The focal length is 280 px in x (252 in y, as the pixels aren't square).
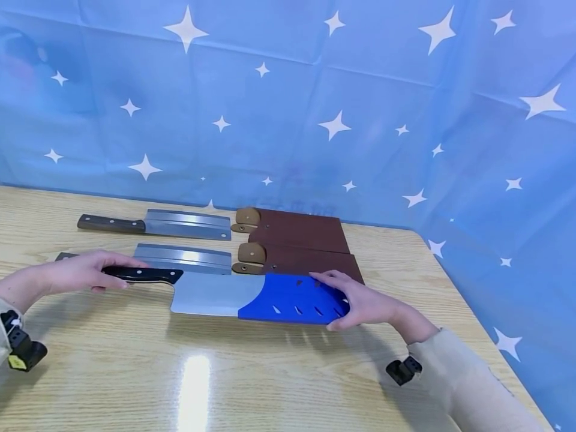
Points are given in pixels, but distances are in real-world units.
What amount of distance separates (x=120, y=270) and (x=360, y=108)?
50.8 centimetres

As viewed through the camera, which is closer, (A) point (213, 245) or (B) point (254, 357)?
(B) point (254, 357)

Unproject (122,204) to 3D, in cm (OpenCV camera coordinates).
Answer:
(-35.0, -2.8, 56.2)

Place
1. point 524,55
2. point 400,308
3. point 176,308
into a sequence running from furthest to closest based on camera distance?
point 524,55 > point 400,308 > point 176,308

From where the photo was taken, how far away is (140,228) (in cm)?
51.8

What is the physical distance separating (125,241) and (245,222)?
0.247 m

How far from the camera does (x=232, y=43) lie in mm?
438

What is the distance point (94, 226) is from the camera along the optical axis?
489mm

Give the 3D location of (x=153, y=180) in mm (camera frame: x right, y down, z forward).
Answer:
(-284, -83, 568)

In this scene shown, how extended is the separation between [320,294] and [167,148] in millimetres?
410

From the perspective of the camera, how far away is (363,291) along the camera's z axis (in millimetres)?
433

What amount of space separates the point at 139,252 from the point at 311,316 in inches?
12.55

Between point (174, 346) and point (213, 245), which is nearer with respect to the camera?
point (174, 346)

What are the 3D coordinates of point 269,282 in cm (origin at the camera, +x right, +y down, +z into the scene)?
(-3.1, 11.8, 45.1)

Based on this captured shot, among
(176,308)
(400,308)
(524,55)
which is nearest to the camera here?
(176,308)

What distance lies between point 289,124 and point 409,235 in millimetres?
448

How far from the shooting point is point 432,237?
0.738 metres

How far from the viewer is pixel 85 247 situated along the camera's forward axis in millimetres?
466

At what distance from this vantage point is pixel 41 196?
20.80 inches

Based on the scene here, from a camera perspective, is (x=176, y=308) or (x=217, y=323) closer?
(x=176, y=308)

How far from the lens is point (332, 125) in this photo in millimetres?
555

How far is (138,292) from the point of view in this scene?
438 millimetres

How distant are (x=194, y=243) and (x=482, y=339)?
571 millimetres
